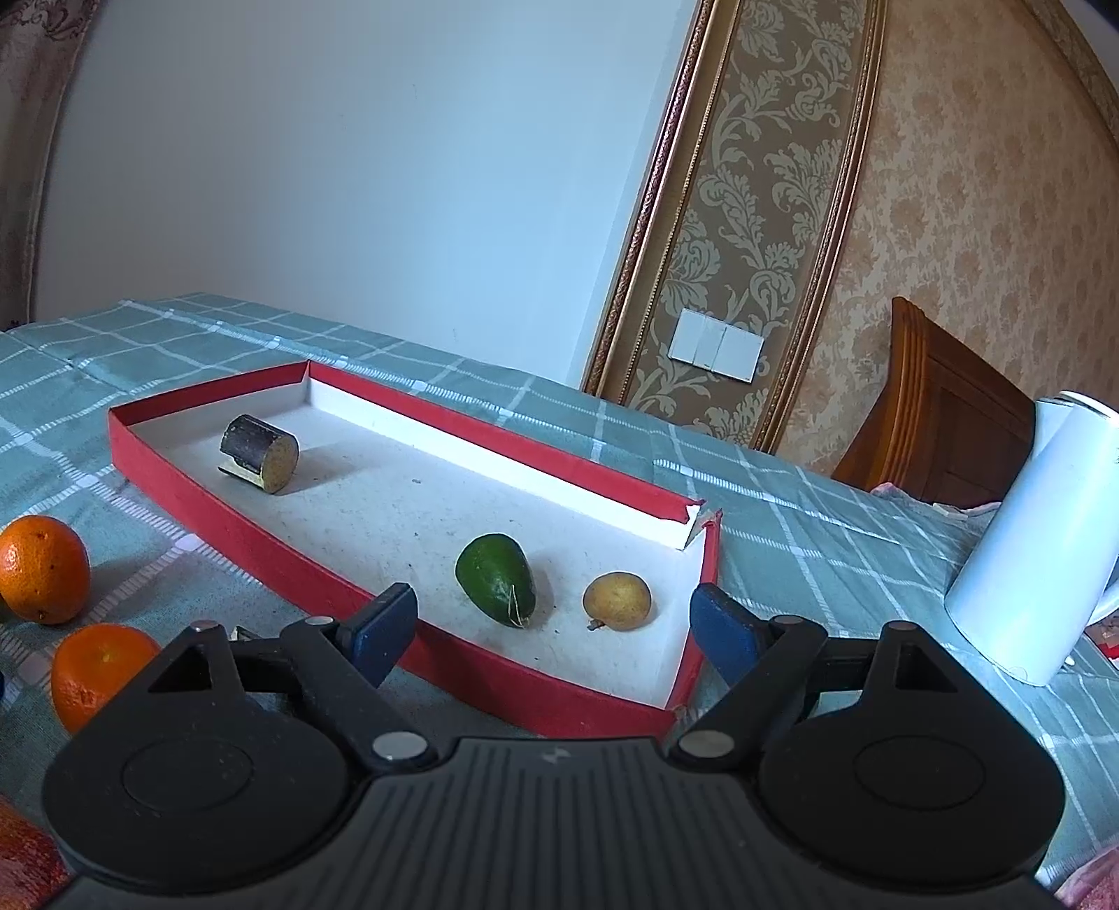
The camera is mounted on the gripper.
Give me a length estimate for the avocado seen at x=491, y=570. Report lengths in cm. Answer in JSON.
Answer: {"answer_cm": 4.2}
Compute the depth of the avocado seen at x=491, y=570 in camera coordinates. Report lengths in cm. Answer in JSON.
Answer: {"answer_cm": 21.5}
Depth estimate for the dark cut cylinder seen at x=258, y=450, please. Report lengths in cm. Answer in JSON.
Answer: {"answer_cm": 23.3}
